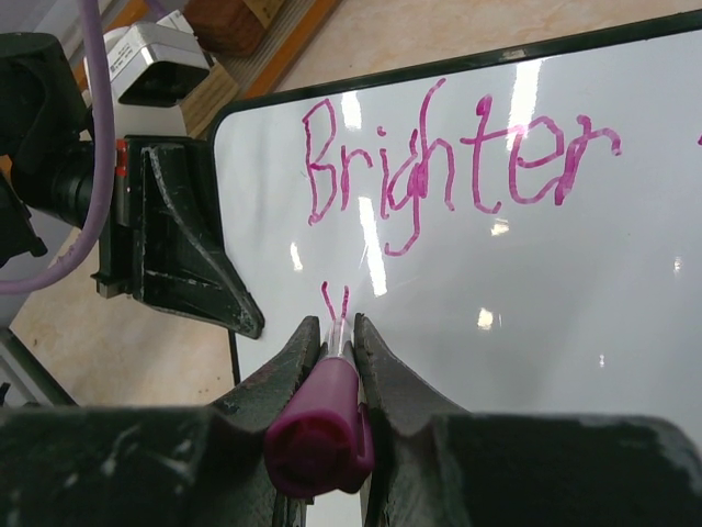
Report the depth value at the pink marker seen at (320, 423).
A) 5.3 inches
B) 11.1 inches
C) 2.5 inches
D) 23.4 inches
C) 2.5 inches
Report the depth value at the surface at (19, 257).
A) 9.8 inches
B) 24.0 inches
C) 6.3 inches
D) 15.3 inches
B) 24.0 inches
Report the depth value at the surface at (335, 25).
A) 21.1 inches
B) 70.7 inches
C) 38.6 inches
A) 21.1 inches
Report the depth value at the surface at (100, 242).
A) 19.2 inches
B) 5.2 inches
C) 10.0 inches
C) 10.0 inches
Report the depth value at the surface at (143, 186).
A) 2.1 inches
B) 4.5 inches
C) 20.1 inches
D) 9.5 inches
D) 9.5 inches
